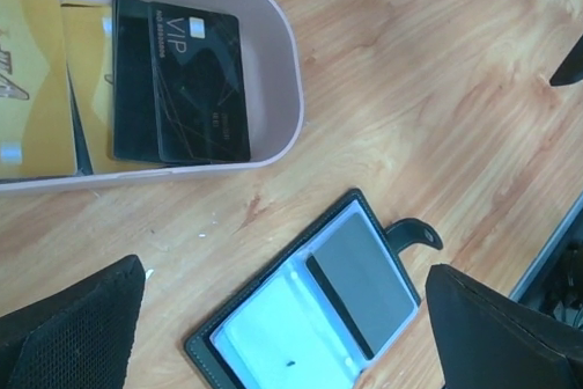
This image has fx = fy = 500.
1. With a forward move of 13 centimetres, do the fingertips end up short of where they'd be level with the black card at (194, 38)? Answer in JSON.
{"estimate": true}
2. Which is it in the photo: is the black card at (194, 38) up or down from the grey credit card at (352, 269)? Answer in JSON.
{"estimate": "up"}
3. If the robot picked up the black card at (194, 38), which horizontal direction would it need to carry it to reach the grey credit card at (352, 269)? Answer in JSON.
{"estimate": "right"}
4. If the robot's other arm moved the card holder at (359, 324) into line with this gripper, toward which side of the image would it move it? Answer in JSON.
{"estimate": "left"}
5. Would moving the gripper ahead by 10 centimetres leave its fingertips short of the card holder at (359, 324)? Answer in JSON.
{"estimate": false}
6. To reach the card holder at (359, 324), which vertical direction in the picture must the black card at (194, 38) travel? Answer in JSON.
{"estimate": "down"}
